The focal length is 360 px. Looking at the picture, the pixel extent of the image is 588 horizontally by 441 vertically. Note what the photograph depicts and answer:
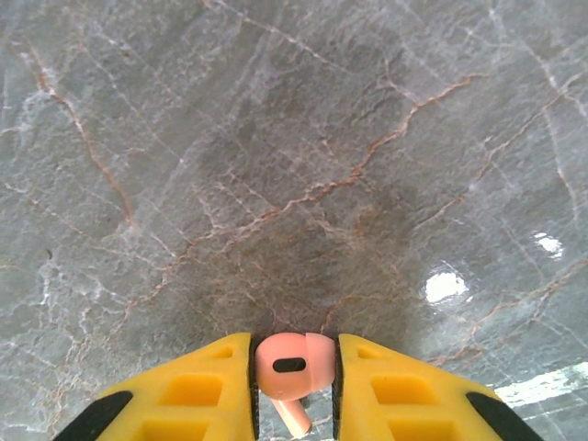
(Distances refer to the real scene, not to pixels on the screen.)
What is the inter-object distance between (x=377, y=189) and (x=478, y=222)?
24mm

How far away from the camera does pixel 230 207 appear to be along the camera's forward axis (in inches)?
3.29

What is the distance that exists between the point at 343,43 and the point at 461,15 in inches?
0.90

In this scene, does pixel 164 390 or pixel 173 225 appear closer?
pixel 164 390

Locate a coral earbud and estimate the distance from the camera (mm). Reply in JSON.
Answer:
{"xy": [292, 363], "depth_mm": 81}

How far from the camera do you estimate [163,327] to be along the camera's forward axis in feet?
0.315

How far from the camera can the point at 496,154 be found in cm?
7.5

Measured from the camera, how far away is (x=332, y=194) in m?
0.081

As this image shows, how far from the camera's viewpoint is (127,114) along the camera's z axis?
0.079 metres

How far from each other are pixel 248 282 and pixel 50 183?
2.10 inches

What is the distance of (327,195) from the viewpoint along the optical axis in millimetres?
81

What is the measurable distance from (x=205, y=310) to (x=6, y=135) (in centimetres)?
6.2

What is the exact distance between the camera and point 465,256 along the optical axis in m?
0.083

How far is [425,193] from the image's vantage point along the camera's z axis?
0.079 m

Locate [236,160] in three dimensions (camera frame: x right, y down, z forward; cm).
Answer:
(-1.4, -1.3, 8.0)

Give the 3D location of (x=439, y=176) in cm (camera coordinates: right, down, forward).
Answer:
(3.1, -0.9, 7.7)
